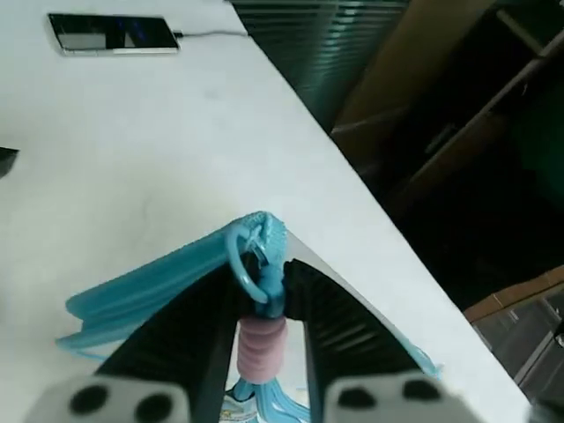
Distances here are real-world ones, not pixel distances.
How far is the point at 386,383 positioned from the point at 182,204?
1.359 feet

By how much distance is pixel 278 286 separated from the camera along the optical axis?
5.01 inches

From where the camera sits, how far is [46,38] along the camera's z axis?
52.4 centimetres

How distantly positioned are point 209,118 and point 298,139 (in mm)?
136

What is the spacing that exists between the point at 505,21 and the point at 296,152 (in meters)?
1.446

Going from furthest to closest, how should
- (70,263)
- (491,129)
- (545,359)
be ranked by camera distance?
(545,359) > (491,129) > (70,263)

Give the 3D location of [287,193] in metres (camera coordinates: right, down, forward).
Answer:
(-0.003, -0.025, 0.538)

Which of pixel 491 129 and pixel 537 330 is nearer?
pixel 491 129

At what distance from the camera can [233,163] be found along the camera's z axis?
53.0 cm

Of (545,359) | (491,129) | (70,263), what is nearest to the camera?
(70,263)

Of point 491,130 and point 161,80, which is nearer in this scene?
point 161,80

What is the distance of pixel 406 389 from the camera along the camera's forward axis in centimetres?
7.9

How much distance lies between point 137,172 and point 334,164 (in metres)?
0.285

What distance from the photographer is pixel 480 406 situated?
47.5 cm

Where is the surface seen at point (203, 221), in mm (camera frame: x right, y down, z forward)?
(-101, 11, 464)

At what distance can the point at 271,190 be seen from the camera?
530mm

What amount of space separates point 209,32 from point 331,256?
43.2 cm

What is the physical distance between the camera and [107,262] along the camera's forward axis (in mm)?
397

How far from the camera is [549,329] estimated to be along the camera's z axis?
1.962 metres

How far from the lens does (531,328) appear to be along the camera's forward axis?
1925 millimetres

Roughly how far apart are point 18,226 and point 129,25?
361mm

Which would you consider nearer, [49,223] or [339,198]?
[49,223]

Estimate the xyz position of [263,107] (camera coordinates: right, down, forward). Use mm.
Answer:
(-40, -162, 615)
